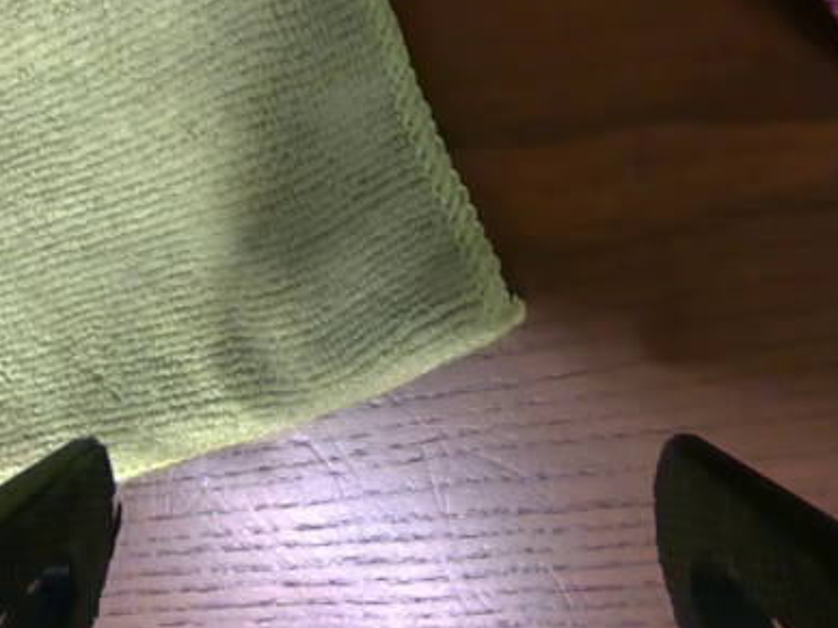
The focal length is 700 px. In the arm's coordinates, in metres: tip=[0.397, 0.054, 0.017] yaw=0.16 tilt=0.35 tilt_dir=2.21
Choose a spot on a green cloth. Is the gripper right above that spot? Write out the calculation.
Green cloth: at (85, 214)
Going straight down, the gripper lands at: (400, 422)
Error right in the image ≈ -0.057 m
Error up in the image ≈ 0.036 m
Image right, in the arm's axes = (cos(yaw), sin(yaw)) = (cos(0.16), sin(0.16)) = (0.987, 0.159)
Image up, in the arm's axes = (-sin(yaw), cos(yaw)) = (-0.159, 0.987)
Move = error right × image right + error up × image up = -0.057 × (0.987, 0.159) + 0.036 × (-0.159, 0.987) = (-0.062, 0.026) m
Target = tip + move = (0.397, 0.054) + (-0.062, 0.026) = (0.335, 0.080) m
Distance to move = √((-0.062)² + 0.026²) = 0.067 m
Lined up (within 0.02 m)? 0.067 ≥ 0.02, so no
